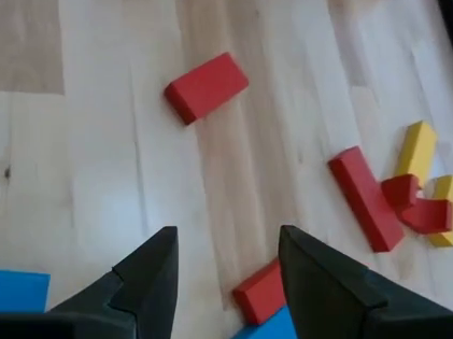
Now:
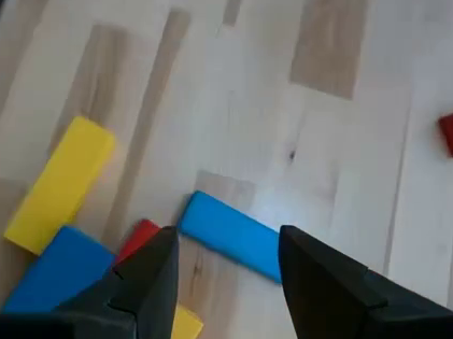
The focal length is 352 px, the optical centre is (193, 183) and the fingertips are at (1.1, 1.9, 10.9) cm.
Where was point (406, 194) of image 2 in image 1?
[151, 175]
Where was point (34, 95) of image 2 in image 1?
out of view
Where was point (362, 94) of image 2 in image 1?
[74, 84]
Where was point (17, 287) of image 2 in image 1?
out of view
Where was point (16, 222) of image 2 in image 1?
out of view
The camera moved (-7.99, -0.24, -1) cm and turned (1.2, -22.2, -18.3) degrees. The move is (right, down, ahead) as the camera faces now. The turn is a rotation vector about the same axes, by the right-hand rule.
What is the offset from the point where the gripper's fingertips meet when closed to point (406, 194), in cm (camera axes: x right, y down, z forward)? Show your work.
Same point in image 1: (151, 175)
Lens distortion: small
With the camera's turn undone = (151, 175) rotated by (-1.2, 22.2, 18.3) degrees = (291, 191)
Parallax in x = 291 - 406 = -115 px
Pixels from centre = 291 - 193 = 98 px
Depth = (focal length * move right - pixels from centre * move ahead) / parallax = (352 * (-7.99) - 98 * (-1)) / (-115) = (-2812.48 - (-98)) / (-115) = -2714.48 / (-115) = 23.6 cm
Right of the camera ≈ 14.5 cm
Down from the camera ≈ 0.8 cm
Offset = (right, down, depth) - fingertips = (14.5, 0.8, 23.6) - (1.1, 1.9, 10.9) = (13.4, -1.1, 12.7) cm
If I closed now, would that point be between the fingertips? no
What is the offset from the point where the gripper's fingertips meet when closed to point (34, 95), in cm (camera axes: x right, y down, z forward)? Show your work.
Same point in image 1: out of view, so can't triangulate
Depth ≈ 20.4 cm
Right of the camera = (x - centre x) * depth / focal length = (34 - 193) * 20.4 / 352 = -9.2 cm
Down from the camera = (y - centre y) * depth / focal length = (95 - 183) * 20.4 / 352 = -5.1 cm
Offset = (right, down, depth) - fingertips = (-9.2, -5.1, 20.4) - (1.1, 1.9, 10.9) = (-10.3, -7.0, 9.5) cm
If I closed now, would that point be between the fingertips? no
